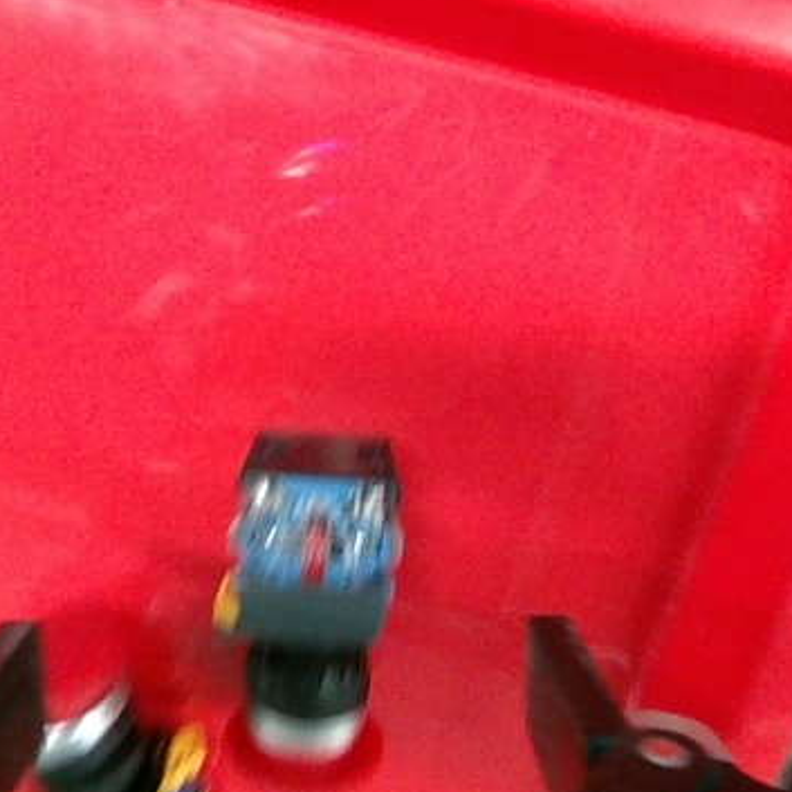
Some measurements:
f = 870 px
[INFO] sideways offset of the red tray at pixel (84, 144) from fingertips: 47 mm left
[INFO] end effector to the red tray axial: 38 mm
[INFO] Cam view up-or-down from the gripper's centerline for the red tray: up
